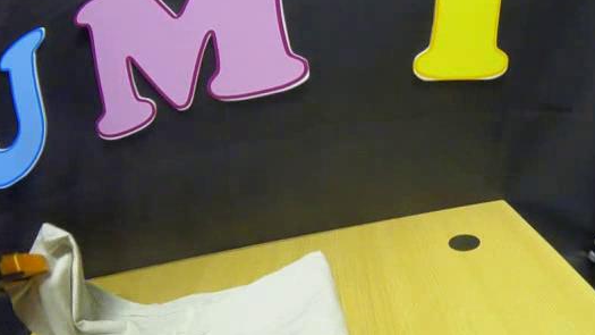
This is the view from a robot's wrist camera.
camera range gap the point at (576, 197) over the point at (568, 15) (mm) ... 135
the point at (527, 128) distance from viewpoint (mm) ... 571
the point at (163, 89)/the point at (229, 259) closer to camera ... point at (163, 89)
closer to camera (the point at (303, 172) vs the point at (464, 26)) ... point at (464, 26)
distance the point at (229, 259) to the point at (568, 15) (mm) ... 814
